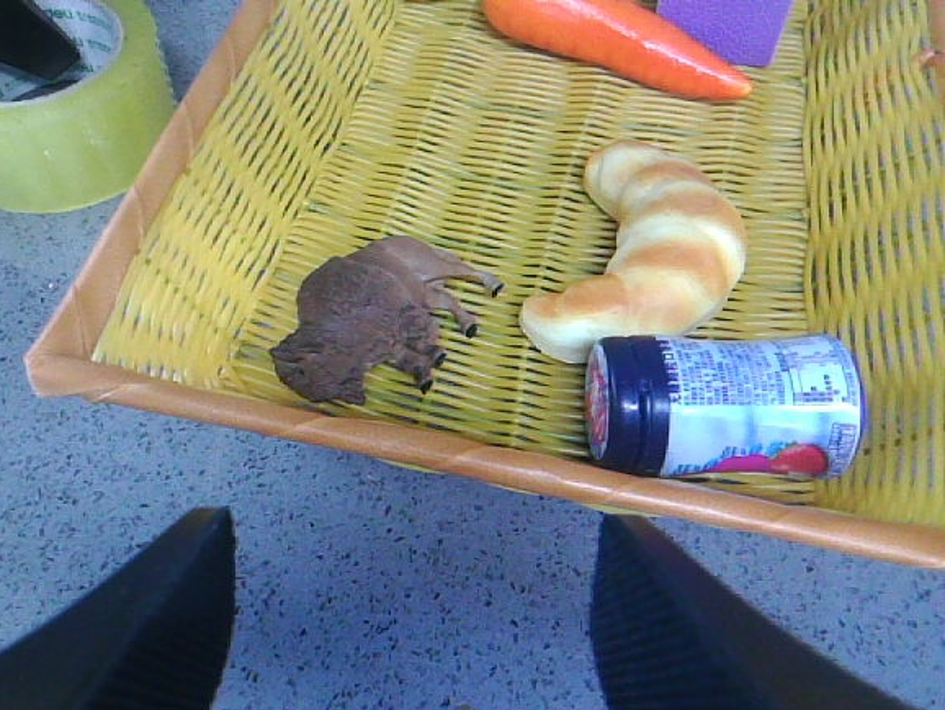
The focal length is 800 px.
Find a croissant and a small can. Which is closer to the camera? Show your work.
Croissant: pixel (643, 252), depth ≈ 30.1 cm
Small can: pixel (725, 408), depth ≈ 25.5 cm
Compare the depths: 25.5 < 30.1
Answer: small can
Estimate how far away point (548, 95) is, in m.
0.395
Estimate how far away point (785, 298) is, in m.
0.329
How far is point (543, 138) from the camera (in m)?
0.379
